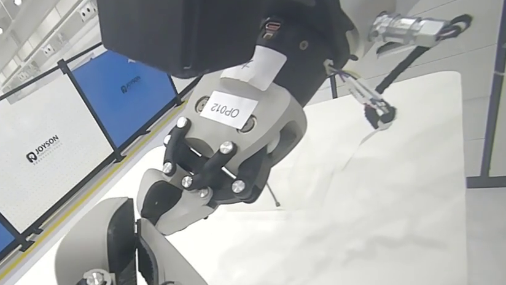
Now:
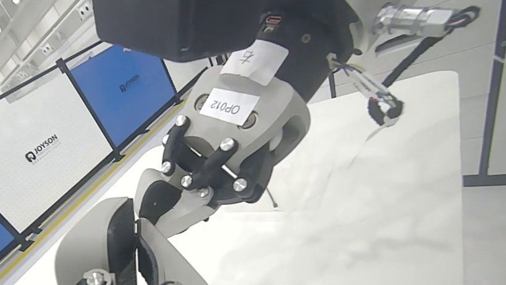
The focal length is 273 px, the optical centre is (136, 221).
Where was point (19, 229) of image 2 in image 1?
[20, 230]
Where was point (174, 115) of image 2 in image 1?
[175, 116]
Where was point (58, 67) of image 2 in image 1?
[59, 68]
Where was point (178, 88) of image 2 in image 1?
[179, 89]
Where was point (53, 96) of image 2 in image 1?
[54, 97]
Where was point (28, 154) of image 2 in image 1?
[29, 155]
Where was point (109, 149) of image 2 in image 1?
[110, 150]
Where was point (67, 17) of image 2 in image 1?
[69, 18]
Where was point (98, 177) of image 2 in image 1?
[99, 178]
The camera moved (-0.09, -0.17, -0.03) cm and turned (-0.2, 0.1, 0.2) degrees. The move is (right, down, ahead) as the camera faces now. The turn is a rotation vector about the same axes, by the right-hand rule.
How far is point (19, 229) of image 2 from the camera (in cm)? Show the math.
In image 1: (20, 230)
Lens distortion: small
Without the rotation = (20, 230) rotated by (0.2, -0.1, -0.2) degrees = (19, 229)
Parallax in x = 19 - 19 = 0 px, too small to triangulate
Depth: about 264.3 cm
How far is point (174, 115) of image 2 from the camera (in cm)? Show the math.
In image 1: (175, 116)
Lens distortion: small
Without the rotation = (175, 116) rotated by (0.2, -0.1, -0.2) degrees = (174, 115)
Parallax in x = 174 - 174 = 0 px, too small to triangulate
Depth: about 318.3 cm
